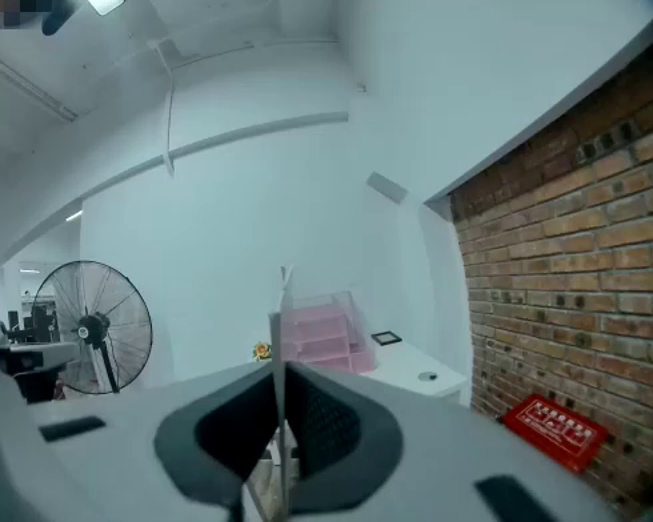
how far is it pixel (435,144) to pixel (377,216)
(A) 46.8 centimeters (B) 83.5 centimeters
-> A
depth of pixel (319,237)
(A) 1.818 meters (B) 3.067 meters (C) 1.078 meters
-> C
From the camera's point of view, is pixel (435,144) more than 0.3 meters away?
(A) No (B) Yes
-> B
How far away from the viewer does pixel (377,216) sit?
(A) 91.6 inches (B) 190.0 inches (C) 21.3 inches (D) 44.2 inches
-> D
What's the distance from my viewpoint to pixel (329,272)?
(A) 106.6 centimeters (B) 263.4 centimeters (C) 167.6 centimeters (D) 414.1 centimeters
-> A
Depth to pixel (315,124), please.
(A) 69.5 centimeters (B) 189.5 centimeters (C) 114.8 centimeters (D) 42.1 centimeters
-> C
